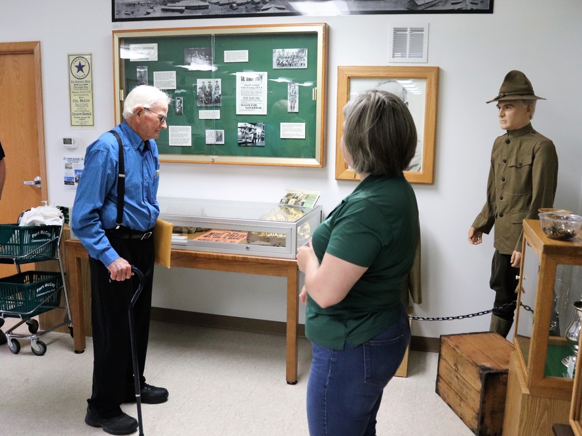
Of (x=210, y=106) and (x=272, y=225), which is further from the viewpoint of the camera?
(x=210, y=106)

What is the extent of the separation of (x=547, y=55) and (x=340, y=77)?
1270 millimetres

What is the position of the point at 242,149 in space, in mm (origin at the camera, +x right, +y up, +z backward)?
(-346, 491, -3738)

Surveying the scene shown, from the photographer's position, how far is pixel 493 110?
10.8 ft

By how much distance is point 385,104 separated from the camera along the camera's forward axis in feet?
4.65

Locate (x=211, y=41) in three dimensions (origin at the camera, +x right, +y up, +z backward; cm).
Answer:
(-56, 124, -368)

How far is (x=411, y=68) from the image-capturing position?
130 inches

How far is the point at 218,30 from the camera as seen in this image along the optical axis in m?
3.62

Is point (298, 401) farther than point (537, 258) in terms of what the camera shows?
Yes

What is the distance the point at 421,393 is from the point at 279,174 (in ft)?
5.63

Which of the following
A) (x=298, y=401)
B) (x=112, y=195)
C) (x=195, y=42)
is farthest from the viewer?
(x=195, y=42)

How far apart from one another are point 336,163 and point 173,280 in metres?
1.58

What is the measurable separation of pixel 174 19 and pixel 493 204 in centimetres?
254

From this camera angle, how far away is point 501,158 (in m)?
2.93

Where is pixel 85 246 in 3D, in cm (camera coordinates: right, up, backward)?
(-95, -13, -243)

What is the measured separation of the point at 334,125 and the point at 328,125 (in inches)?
1.7

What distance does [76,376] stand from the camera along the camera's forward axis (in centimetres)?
320

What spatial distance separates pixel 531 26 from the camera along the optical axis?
315cm

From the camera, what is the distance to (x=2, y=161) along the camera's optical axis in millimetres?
3794

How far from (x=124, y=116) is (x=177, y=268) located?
1.73 metres

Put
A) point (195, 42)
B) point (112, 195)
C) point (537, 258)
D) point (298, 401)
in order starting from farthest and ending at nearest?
1. point (195, 42)
2. point (298, 401)
3. point (112, 195)
4. point (537, 258)

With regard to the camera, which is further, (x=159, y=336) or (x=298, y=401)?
(x=159, y=336)

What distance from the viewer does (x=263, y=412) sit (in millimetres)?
2815
